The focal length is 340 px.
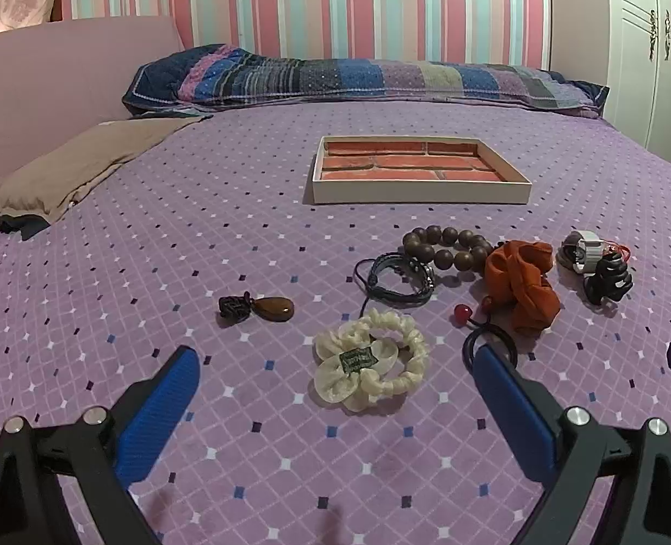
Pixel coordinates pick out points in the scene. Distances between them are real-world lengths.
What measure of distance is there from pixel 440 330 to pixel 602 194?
52.4cm

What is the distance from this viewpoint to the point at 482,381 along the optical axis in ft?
0.34

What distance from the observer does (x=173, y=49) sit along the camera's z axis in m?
1.41

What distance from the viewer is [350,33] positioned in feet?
4.93

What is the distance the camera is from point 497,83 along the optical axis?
43.81 inches

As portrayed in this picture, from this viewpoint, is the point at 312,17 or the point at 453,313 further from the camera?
the point at 312,17

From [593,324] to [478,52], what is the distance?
75.00 inches

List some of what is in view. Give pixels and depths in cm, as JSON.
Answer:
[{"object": "tan folded cloth", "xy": [78, 162], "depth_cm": 63.0}, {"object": "purple diamond-patterned cover", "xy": [128, 239], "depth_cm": 39.8}, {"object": "long patchwork pillow", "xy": [366, 81], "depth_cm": 112.3}]

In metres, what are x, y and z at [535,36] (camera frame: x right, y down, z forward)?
(1.225, -1.395, 1.368)

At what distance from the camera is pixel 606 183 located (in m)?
0.53

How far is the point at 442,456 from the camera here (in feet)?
0.63

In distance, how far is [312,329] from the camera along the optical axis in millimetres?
274

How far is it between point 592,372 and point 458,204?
0.996 ft

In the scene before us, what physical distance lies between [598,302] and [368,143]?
1.678 feet

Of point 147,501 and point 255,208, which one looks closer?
point 147,501

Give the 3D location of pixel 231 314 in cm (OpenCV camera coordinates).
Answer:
(-8.7, 3.6, 27.3)

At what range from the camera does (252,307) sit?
0.968 feet

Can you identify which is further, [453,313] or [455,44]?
[455,44]
